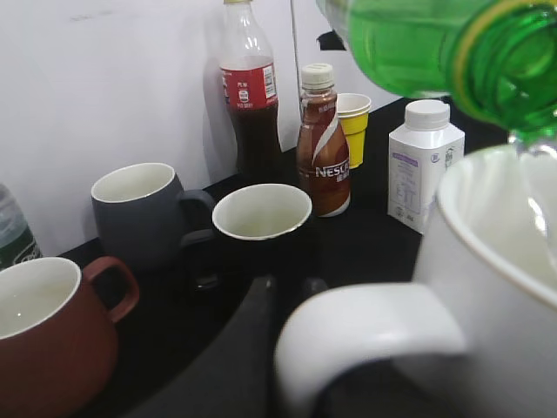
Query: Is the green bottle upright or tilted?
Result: Tilted
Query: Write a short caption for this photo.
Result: A green bottle is tipped over a white mug, with other cups and drink bottles on a dark surface behind.
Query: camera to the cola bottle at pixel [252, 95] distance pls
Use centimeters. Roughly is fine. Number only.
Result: 46
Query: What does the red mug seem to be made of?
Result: It seems to be made of ceramic.
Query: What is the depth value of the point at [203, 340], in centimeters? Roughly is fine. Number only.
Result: 32
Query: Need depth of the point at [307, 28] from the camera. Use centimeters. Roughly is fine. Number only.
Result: 56
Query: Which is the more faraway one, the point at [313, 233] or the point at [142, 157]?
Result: point at [142, 157]
